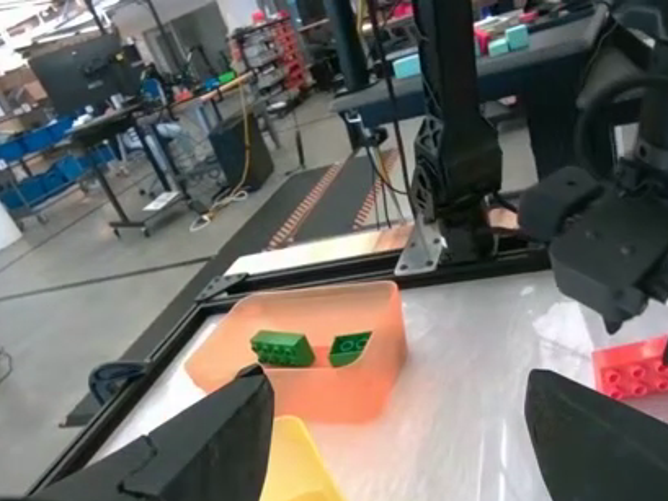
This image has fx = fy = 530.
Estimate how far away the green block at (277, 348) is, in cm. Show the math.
True size ≈ 6.4 cm
Edge pixels: (251, 346), (312, 352)
Apparent size = √((312 − 251)² + (352 − 346)²) = 61 px
Depth = focal length × true size / apparent size = 530 × 6.4 / 61 = 55.6 cm
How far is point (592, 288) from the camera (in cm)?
25.7
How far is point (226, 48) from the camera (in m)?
4.78
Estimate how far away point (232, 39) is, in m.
4.74
